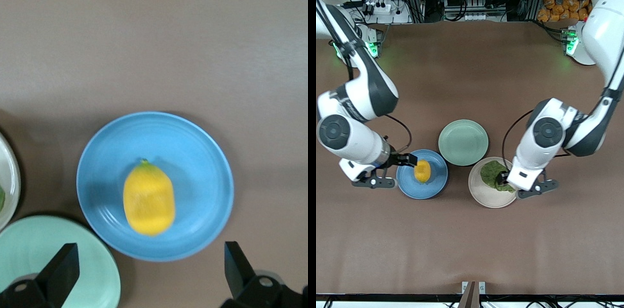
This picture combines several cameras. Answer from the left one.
Tell me how to nudge the arm so it's aiming right at the blue plate located at [201, 167].
=> Move 5.4 centimeters right and 2.6 centimeters up to align with the blue plate located at [201, 167].
gap between jaw tips and the lemon located at [149, 199]?
=> The fingertips are 11.5 centimeters from the lemon located at [149, 199].
What is the forward (approach-axis) distance from the jaw tips to the blue plate located at [201, 167]?
=> I'd say 15.2 centimeters.
